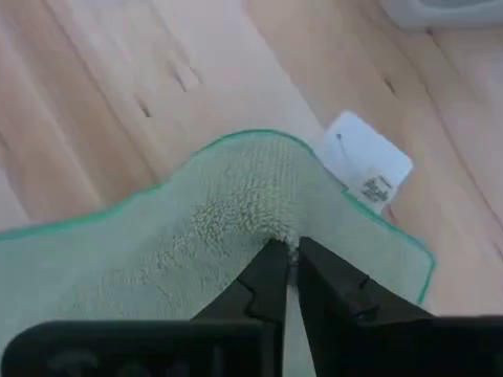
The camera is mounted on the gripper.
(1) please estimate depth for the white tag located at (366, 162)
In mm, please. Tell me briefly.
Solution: The range from the camera to the white tag located at (366, 162) is 189 mm.
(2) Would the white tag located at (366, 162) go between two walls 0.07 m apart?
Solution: Yes
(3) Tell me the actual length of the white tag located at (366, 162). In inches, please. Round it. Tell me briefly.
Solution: The estimate for the length of the white tag located at (366, 162) is 2 in.
